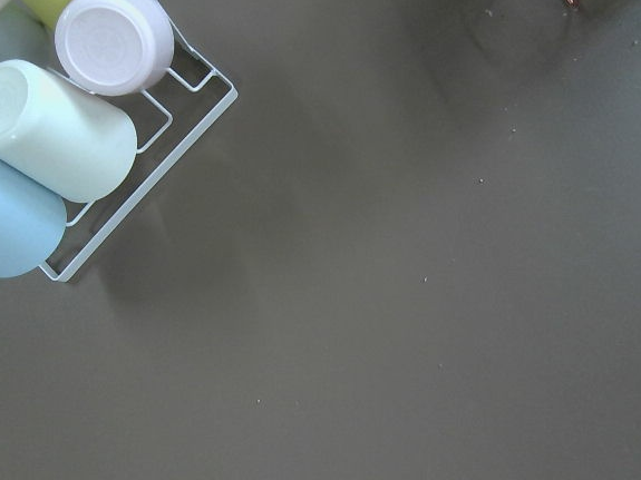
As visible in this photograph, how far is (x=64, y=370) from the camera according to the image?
433 millimetres

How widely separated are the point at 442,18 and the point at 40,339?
0.44 meters

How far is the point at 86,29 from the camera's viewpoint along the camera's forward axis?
0.31m

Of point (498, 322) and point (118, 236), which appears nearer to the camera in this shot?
point (498, 322)

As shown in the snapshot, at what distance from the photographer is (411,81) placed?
1.430 feet

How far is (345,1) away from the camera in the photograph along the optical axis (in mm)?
459

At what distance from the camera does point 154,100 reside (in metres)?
0.43

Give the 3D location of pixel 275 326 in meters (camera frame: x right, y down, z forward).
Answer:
(-0.036, 0.070, 0.414)

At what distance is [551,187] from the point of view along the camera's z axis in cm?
40.3

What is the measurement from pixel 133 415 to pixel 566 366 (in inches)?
13.25

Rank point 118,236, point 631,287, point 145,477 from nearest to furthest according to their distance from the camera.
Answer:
1. point 631,287
2. point 145,477
3. point 118,236

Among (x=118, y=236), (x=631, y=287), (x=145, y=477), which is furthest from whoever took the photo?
(x=118, y=236)

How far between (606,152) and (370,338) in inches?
9.12

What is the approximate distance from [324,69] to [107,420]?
13.61 inches

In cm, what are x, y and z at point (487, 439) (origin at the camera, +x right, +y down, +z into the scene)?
(12.1, 14.4, 37.6)

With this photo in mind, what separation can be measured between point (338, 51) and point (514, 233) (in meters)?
0.21

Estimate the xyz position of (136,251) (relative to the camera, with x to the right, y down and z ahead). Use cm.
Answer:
(-15.8, 1.0, 44.4)

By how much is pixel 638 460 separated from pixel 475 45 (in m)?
0.34

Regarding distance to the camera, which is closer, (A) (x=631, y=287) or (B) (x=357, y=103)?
(A) (x=631, y=287)

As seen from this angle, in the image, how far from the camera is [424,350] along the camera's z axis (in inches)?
15.51

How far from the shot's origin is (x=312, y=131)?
1.444 feet

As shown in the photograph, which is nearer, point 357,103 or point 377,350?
point 377,350

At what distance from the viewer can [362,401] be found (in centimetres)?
39.4
